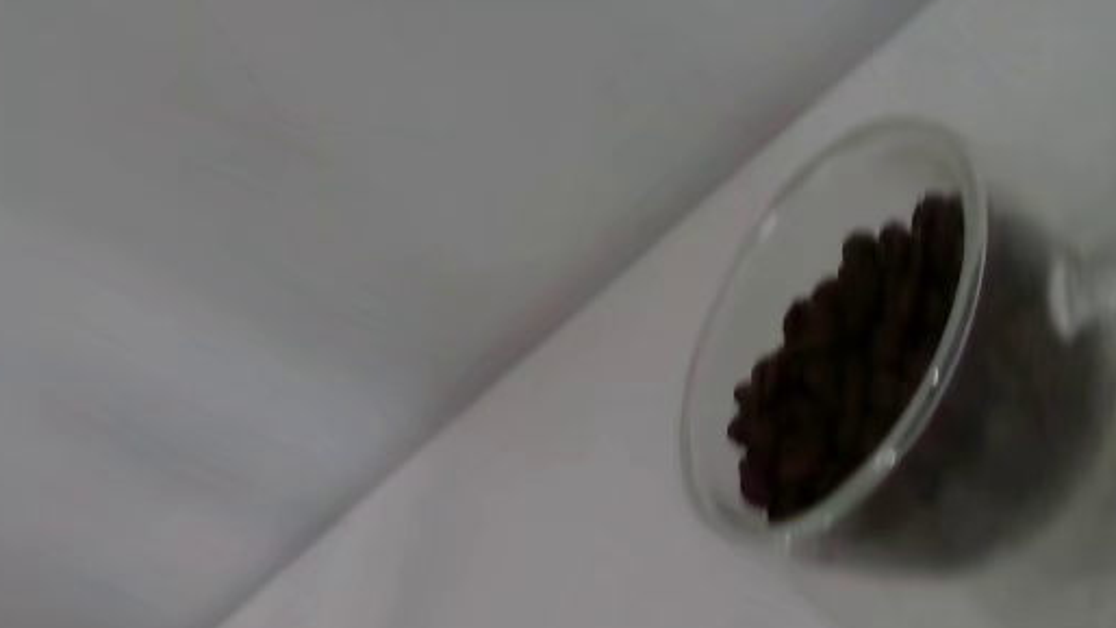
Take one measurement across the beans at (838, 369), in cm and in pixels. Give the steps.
True size ≈ 6.8 cm
Edges: (751, 504), (950, 198)
Apparent size = sqrt((950 - 751)^2 + (504 - 198)^2) = 365 px
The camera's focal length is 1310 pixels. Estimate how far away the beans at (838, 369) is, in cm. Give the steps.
Depth = focal length * true size / apparent size = 1310 * 6.8 / 365 = 24.4 cm
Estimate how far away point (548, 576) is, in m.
0.487
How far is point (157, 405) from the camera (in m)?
0.670
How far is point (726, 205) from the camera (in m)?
0.496
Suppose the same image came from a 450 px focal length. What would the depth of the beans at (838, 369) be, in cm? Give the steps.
Depth = focal length * true size / apparent size = 450 * 6.8 / 365 = 8.4 cm
